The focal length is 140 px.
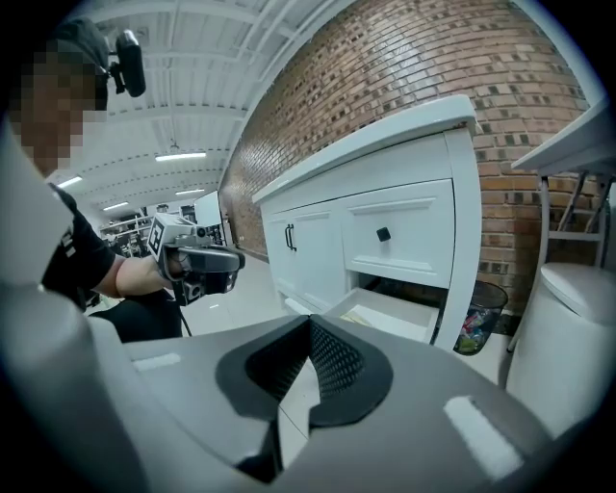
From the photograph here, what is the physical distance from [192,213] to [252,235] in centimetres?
300.9

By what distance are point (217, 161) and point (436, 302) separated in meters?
4.829

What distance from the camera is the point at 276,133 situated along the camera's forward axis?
4.467 ft

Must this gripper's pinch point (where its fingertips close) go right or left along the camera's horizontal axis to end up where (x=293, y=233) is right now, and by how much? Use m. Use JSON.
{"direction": "left", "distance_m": 0.071}

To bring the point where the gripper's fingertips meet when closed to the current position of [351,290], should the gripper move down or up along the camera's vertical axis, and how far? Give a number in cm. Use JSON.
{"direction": "down", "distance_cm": 9.7}

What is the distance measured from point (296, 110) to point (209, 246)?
1.484 m

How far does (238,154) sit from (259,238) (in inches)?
74.12

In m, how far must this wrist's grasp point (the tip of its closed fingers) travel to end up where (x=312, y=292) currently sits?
0.568

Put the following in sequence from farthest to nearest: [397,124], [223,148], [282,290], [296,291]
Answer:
1. [223,148]
2. [282,290]
3. [296,291]
4. [397,124]

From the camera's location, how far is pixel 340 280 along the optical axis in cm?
48.7

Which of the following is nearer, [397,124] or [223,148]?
[397,124]

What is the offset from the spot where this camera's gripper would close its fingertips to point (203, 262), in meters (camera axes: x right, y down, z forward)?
(-0.144, -0.028, 0.072)

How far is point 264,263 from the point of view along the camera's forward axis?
2293 mm

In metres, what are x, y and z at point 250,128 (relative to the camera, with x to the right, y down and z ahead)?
(-0.959, -1.876, 1.882)

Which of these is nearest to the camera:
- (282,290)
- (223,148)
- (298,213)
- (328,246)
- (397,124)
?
(397,124)

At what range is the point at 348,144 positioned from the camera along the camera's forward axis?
0.304 metres

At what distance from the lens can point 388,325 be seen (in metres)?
0.343

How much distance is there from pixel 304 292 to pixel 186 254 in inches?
23.37

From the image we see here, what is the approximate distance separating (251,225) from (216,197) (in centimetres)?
153.6

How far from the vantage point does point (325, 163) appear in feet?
1.225

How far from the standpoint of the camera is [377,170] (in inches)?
11.91

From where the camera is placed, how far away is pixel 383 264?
13.73 inches

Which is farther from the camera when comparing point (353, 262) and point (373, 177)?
point (353, 262)

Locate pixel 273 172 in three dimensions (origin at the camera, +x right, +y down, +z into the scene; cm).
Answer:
(-42.6, -84.4, 157.9)

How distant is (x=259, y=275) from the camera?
67.92 inches

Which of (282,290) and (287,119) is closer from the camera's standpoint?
(282,290)

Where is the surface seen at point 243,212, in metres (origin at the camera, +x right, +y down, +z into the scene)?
(-1.406, -0.688, 2.896)
